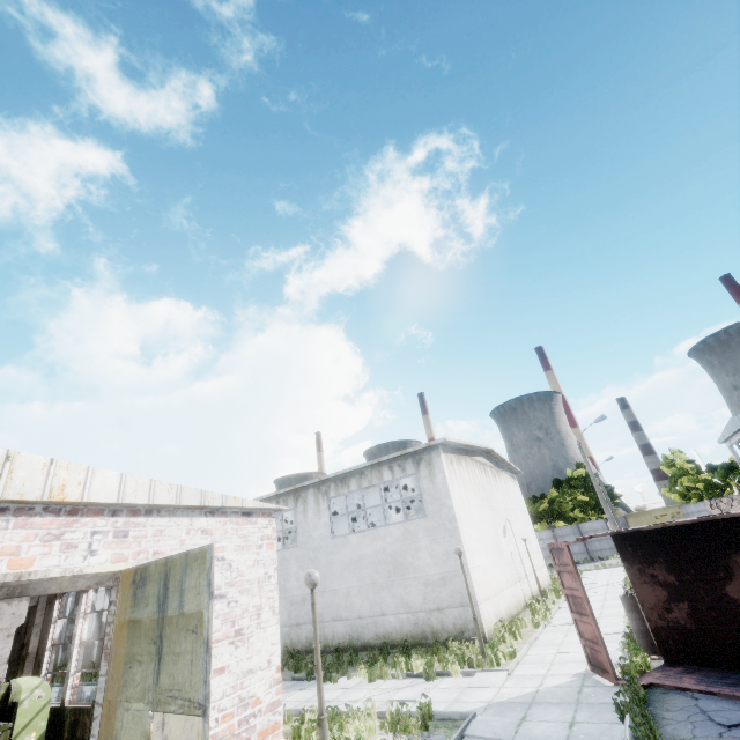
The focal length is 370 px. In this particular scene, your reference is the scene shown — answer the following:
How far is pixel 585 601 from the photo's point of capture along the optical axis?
9.22 meters

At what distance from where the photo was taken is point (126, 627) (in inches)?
222

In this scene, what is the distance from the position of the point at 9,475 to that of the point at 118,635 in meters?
2.91

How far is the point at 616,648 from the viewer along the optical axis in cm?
1124

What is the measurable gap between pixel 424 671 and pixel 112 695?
926 centimetres

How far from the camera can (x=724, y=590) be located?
27.2ft

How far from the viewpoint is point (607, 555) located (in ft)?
128

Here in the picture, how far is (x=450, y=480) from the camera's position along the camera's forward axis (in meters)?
17.6

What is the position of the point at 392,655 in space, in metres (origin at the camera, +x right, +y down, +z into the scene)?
(0.86, 10.89, 14.14)

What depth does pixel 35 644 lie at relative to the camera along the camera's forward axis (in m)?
13.0

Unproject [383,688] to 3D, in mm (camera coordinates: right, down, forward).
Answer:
(410, 9813, 11398)

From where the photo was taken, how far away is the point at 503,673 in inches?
416

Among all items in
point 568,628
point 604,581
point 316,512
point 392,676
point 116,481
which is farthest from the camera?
point 604,581

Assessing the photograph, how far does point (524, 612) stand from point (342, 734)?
15.1 metres

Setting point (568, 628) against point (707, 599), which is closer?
point (707, 599)

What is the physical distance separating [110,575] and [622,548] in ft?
47.5

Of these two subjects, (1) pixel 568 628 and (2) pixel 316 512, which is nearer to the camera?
(1) pixel 568 628

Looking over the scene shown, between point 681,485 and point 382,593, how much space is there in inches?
2198

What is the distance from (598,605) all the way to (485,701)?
12.1m

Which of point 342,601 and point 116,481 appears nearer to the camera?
point 116,481

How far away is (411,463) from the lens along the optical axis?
18438 mm

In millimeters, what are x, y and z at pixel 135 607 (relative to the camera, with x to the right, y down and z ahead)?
(-3565, 3617, 5633)

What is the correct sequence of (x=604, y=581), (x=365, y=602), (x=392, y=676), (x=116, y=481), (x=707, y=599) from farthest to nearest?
(x=604, y=581) > (x=365, y=602) > (x=392, y=676) > (x=707, y=599) > (x=116, y=481)
